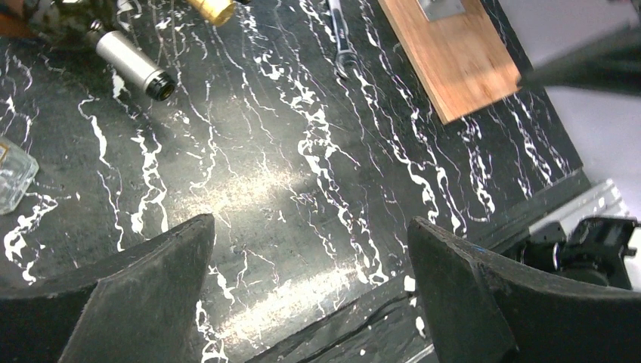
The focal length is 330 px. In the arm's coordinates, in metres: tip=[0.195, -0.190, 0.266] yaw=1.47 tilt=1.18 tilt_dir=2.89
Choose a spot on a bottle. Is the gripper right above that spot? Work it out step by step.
Bottle: pixel (19, 165)
Going straight down, the gripper lands at: (237, 256)
Error right in the image ≈ -0.222 m
Error up in the image ≈ 0.081 m
Image right, in the arm's axes = (cos(yaw), sin(yaw)) = (cos(1.47), sin(1.47)) = (0.101, 0.995)
Image up, in the arm's axes = (-sin(yaw), cos(yaw)) = (-0.995, 0.101)
Move = error right × image right + error up × image up = -0.222 × (0.101, 0.995) + 0.081 × (-0.995, 0.101) = (-0.103, -0.213) m
New position = tip + move = (0.195, -0.190) + (-0.103, -0.213) = (0.092, -0.403) m
Distance to move = √((-0.103)² + (-0.213)²) = 0.237 m
Lined up (within 0.02 m)? 0.237 ≥ 0.02, so no
